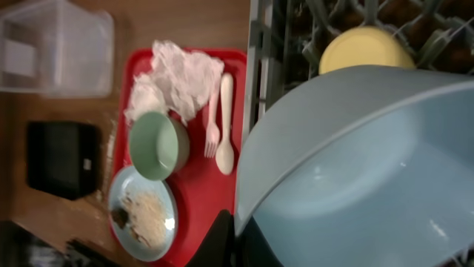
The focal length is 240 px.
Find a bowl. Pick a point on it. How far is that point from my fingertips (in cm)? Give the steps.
Where the fingertips would meet: pixel (234, 221), depth ≈ 9.5 cm
Bowl: pixel (158, 139), depth ≈ 45.2 cm
Forward = object depth − fingertip depth = 45.2 − 9.5 = 35.7 cm
Right of the fingertips ≈ -14.3 cm
Down from the fingertips ≈ -2.2 cm
Straight-line distance = √(forward² + right² + down²) = √(35.7² + (-14.3)² + (-2.2)²) = 38.5 cm
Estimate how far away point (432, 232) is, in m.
0.119
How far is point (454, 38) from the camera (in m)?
0.243
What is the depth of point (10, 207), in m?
0.811
